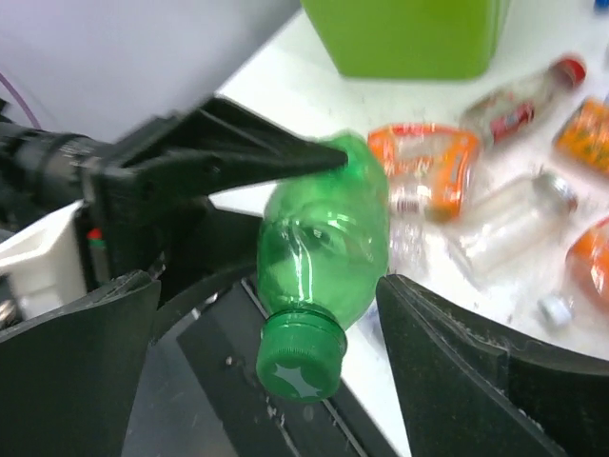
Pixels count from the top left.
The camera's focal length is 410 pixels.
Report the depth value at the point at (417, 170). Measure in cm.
51.5 centimeters.
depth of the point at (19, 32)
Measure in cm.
56.0 centimeters.
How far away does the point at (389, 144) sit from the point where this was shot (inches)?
21.8 inches.
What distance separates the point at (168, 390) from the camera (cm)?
59.6 centimeters.
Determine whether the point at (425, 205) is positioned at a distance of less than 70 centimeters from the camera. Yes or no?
Yes.
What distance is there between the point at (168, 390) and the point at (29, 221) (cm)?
48.1 centimeters.
